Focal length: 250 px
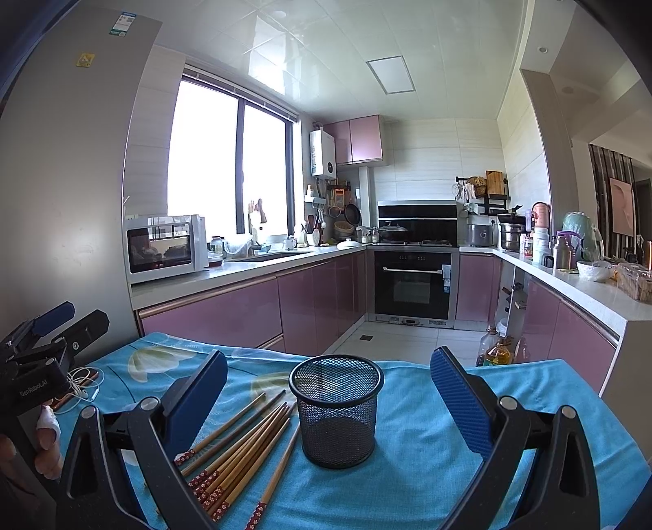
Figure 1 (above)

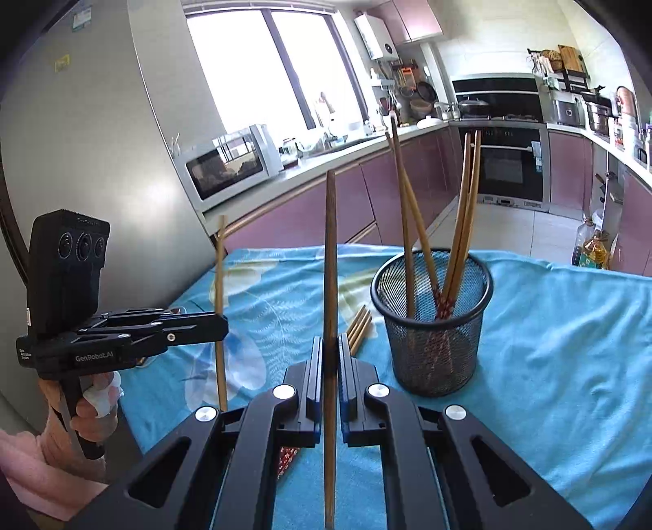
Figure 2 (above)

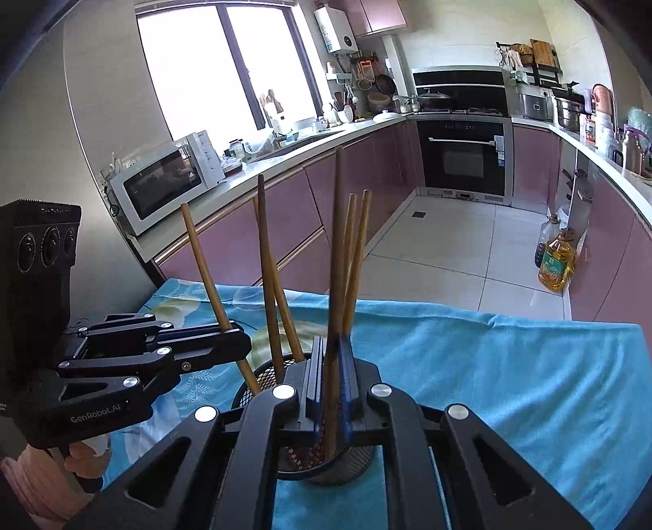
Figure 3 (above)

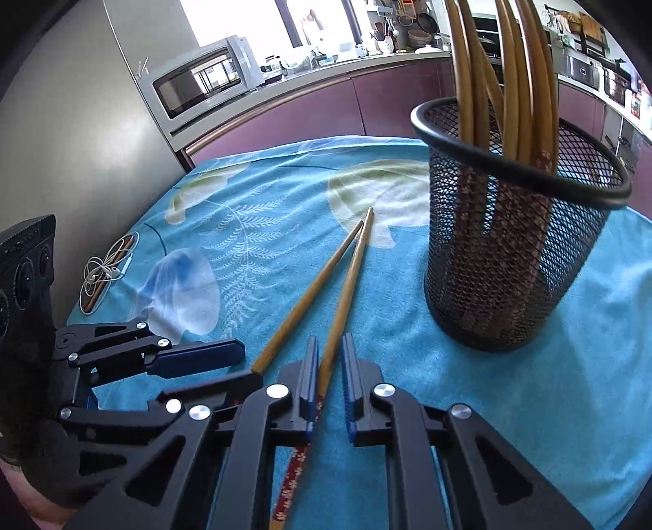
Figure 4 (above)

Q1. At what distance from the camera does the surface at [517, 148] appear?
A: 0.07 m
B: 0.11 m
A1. A

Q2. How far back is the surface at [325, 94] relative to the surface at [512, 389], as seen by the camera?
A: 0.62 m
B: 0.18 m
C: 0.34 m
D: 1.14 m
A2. A

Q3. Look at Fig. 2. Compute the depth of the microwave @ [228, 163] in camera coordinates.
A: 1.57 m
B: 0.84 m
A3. B

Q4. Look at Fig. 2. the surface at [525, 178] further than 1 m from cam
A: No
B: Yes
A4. B

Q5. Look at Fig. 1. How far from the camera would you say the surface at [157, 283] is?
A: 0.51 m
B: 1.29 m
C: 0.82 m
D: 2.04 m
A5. C

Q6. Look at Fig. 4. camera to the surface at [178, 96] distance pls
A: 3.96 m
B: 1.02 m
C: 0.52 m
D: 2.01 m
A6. C

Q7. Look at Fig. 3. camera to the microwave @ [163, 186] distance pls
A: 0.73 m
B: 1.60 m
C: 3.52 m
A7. A

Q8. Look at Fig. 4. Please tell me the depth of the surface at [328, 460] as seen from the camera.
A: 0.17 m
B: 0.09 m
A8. B

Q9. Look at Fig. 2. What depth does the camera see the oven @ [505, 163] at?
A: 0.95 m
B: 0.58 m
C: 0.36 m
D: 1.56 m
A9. D

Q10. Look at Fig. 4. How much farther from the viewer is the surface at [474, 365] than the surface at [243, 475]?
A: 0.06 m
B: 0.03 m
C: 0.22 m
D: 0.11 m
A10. A

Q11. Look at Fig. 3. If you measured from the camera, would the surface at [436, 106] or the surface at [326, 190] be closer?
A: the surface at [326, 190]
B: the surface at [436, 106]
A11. A

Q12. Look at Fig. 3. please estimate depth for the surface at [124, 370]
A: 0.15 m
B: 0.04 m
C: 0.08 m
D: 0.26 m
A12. C

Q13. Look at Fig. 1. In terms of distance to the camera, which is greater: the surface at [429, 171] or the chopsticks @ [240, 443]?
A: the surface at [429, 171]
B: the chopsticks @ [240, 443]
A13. A

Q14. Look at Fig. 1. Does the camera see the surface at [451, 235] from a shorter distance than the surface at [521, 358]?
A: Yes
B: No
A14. B

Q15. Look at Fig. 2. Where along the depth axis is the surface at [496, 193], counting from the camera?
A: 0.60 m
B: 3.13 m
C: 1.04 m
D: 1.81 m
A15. D

